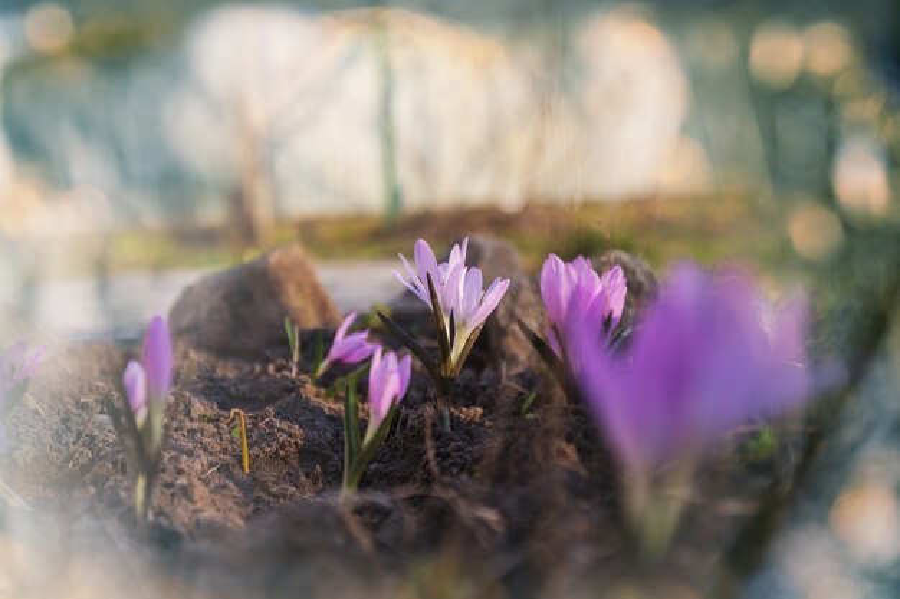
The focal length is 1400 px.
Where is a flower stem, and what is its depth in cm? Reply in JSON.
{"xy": [242, 438], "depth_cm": 55.0}
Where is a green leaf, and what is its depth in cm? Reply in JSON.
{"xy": [440, 329], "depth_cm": 53.3}
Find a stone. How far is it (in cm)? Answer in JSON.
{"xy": [253, 305], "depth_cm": 84.8}
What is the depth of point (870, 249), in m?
0.416
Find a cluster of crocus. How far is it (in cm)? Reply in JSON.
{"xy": [686, 379], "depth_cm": 36.3}
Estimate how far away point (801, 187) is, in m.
0.445
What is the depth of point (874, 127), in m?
0.445
